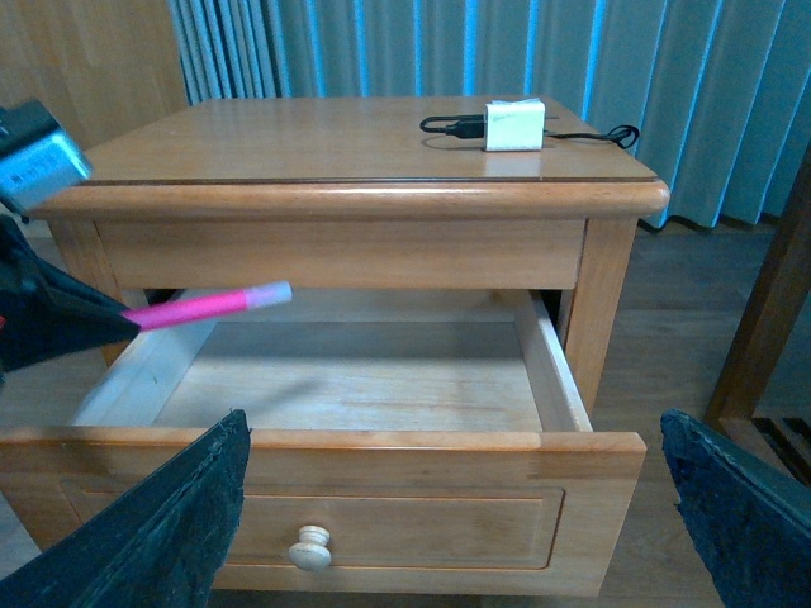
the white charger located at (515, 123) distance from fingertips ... 371 mm.
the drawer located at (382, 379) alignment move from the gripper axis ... 32 mm to the left, 224 mm down.
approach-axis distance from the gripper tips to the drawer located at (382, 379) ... 302 mm.
